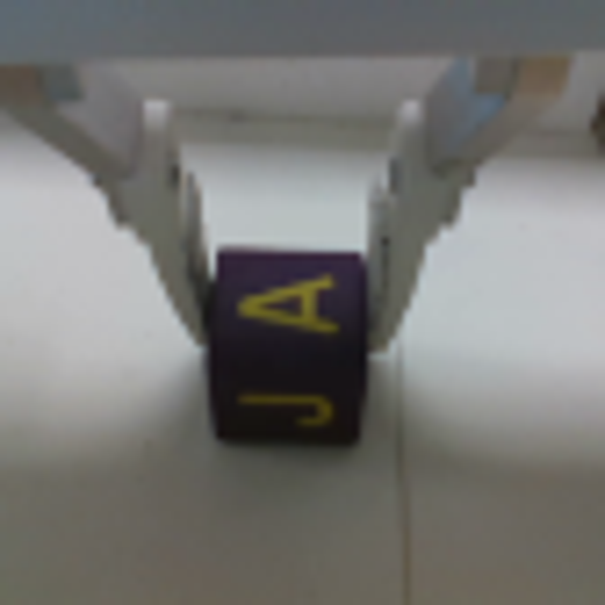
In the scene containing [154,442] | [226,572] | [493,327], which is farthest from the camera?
[493,327]

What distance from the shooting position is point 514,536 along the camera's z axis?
170 mm

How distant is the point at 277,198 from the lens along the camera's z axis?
244 mm

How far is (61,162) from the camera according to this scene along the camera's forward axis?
25.3 centimetres

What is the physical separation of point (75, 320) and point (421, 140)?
0.375 feet

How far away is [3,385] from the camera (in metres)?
0.20

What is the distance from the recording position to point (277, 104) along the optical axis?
0.27 meters

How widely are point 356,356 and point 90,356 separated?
7.8 cm

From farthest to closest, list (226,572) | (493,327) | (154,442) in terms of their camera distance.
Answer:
(493,327) > (154,442) > (226,572)

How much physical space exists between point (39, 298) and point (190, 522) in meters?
0.08

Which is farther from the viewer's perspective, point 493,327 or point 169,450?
point 493,327

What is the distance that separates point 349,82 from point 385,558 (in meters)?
0.16

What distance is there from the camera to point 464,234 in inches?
9.26

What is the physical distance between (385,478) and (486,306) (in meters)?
0.06

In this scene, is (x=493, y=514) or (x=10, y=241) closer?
(x=493, y=514)

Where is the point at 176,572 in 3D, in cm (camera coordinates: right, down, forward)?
(-2.9, 5.8, 16.4)

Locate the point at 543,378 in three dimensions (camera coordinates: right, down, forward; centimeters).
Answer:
(6.1, 2.0, 19.9)

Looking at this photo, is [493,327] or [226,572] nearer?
[226,572]

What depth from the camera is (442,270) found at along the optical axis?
0.737 feet

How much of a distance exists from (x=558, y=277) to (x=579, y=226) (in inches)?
0.98

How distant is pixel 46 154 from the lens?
25.5 centimetres

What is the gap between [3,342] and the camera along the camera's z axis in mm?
204

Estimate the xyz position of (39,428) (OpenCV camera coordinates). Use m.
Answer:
(-0.066, 0.031, 0.187)
